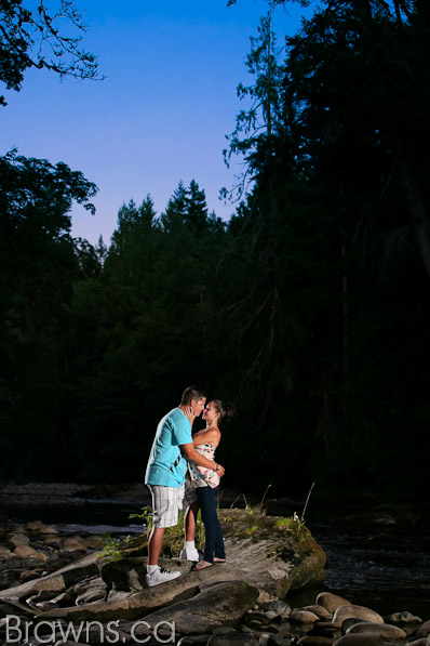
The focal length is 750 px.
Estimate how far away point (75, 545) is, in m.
11.039
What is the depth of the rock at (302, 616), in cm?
599.2
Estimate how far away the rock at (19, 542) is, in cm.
1125.8
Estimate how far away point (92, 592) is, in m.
6.906
